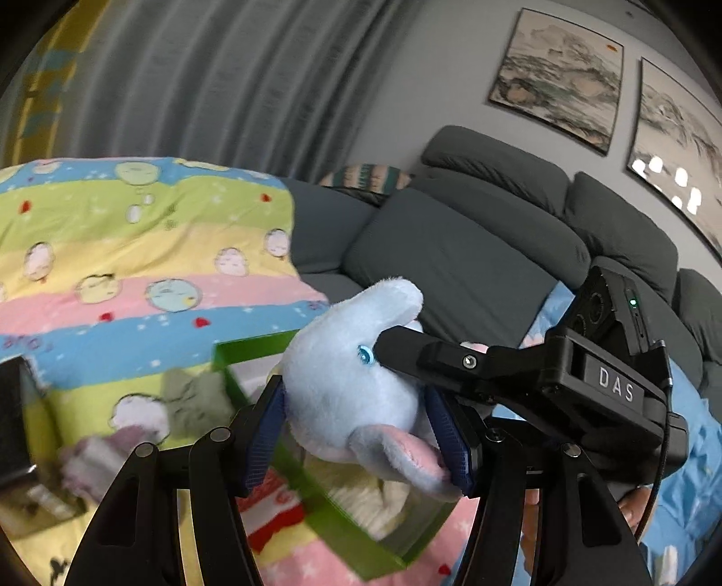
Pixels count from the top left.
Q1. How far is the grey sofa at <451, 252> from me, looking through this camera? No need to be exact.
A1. 71 centimetres

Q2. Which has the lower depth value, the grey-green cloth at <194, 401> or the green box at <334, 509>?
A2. the green box

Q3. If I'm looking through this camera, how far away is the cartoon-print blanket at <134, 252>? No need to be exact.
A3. 38 centimetres

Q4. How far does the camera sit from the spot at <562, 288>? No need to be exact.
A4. 60 centimetres

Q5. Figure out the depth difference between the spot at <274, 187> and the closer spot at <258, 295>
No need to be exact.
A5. 11 centimetres

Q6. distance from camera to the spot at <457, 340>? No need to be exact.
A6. 65 centimetres

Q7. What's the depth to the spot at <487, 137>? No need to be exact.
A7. 81 centimetres

